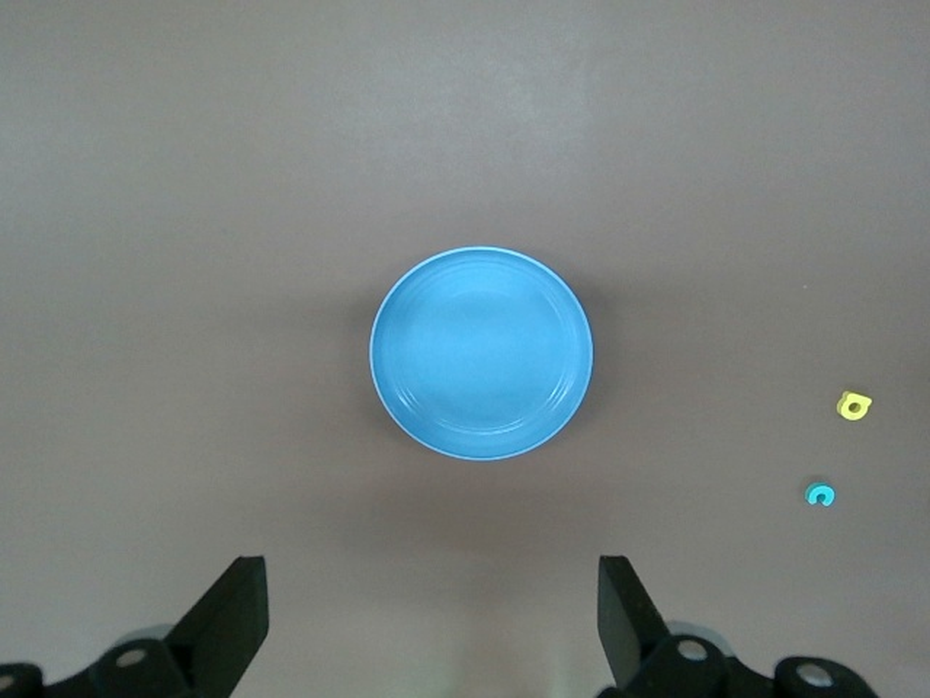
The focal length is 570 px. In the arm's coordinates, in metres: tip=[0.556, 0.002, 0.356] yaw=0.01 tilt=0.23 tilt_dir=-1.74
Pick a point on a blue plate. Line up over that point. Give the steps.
Blue plate: pixel (483, 352)
Where the gripper would land: (474, 300)
Gap right in the image ≈ 0.008 m
Gap up in the image ≈ -0.049 m
Image right, in the arm's axes = (cos(yaw), sin(yaw)) = (cos(0.01), sin(0.01)) = (1.000, 0.010)
Image up, in the arm's axes = (-sin(yaw), cos(yaw)) = (-0.010, 1.000)
Move = gap right × image right + gap up × image up = 0.008 × (1.000, 0.010) + (-0.049) × (-0.010, 1.000) = (0.008, -0.049) m
Target = tip + move = (0.556, 0.002) + (0.008, -0.049) = (0.564, -0.047) m
Length of the move = √(0.008² + (-0.049)²) = 0.050 m
Lined up to begin with (within 0.02 m)? 0.050 ≥ 0.02, so no
